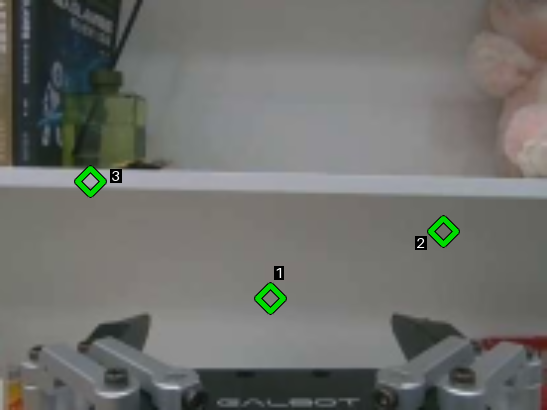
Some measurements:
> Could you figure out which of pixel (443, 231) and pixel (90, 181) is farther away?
pixel (443, 231)
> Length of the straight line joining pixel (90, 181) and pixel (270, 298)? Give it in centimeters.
35.2 cm
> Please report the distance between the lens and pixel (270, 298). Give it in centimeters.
75.3 cm
